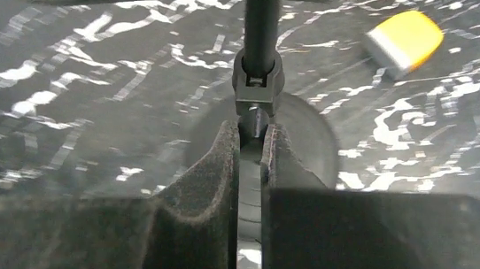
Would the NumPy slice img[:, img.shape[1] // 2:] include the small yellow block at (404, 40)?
Yes
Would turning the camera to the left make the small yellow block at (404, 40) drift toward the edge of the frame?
Yes
